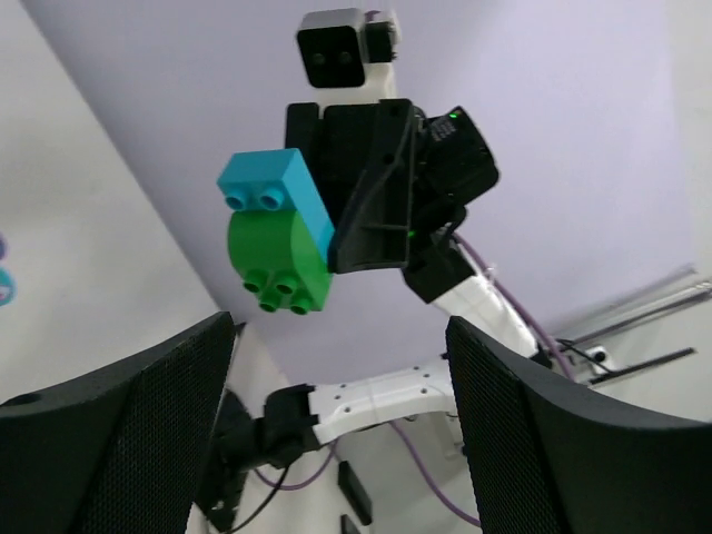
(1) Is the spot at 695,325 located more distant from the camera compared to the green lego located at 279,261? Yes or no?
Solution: yes
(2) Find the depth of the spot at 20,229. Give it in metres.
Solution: Roughly 0.437 metres.
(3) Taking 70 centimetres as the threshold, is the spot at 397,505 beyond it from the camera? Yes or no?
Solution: yes
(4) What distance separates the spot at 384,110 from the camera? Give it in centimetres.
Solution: 26.1 centimetres, roughly.
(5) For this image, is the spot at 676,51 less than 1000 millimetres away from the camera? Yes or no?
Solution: yes
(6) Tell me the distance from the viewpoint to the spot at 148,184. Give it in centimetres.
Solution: Around 72.2 centimetres.
